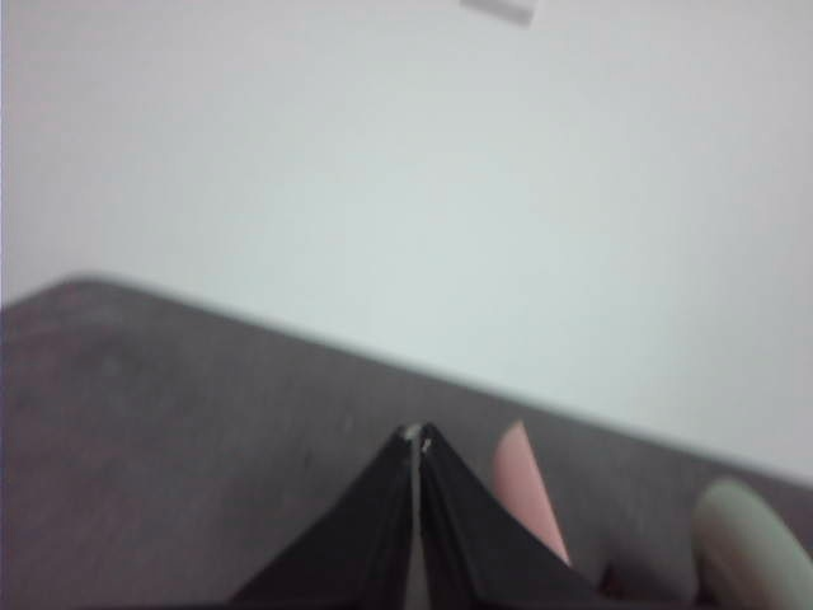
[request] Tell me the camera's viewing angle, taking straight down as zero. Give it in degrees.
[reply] 73
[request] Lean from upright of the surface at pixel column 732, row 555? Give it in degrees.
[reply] 12
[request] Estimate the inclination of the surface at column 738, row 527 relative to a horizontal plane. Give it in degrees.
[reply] 57
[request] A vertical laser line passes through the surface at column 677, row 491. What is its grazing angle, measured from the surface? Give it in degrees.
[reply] 90
